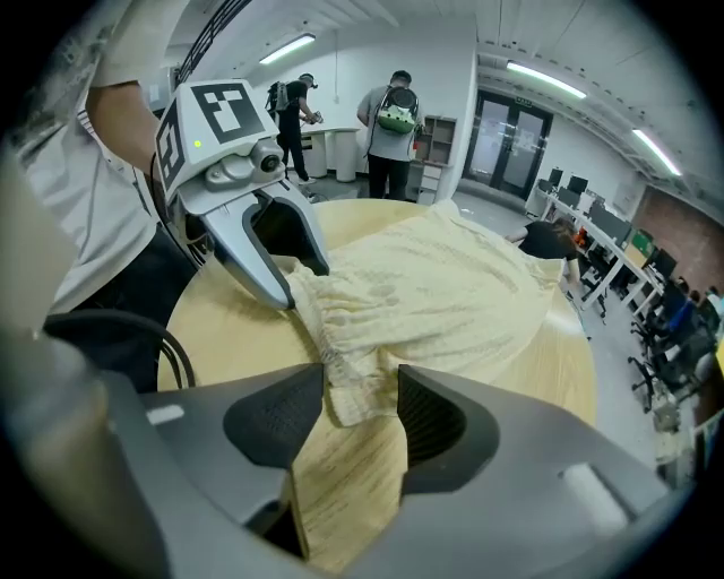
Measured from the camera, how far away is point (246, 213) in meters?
0.12

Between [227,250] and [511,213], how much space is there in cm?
465.0

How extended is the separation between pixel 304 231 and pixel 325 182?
2738 mm

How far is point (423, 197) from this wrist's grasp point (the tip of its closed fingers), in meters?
2.36

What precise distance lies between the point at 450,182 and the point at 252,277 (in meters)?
2.87

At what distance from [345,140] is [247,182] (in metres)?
2.74

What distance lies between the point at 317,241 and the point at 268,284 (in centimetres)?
7.4

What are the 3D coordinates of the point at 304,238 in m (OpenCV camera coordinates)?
(-0.060, -0.047, 0.174)

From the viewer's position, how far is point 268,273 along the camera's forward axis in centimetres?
12.7

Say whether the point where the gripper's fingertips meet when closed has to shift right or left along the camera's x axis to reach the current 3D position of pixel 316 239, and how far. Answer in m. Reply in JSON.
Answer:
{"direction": "left", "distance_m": 0.041}

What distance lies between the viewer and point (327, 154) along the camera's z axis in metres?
2.58

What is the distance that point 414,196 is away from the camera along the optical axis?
226.4cm

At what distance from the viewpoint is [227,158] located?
9.8cm

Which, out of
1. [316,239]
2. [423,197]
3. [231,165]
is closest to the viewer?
[231,165]

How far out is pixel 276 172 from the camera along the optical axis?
0.14m

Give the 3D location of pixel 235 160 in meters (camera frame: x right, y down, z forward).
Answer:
(-0.103, -0.100, 0.103)

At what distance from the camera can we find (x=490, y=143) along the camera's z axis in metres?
2.90

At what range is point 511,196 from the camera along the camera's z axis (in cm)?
330.3

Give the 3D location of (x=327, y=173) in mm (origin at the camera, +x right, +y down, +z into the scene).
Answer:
(-619, -1979, 2795)

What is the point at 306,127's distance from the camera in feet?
6.71

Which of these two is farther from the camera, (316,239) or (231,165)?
(316,239)

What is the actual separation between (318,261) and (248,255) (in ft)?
0.24

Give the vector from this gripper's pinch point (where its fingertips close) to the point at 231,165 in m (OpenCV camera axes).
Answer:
(-0.096, -0.146, -0.006)

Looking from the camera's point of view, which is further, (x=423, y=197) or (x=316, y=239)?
(x=423, y=197)

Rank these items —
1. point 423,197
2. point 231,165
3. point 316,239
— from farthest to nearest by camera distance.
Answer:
point 423,197, point 316,239, point 231,165
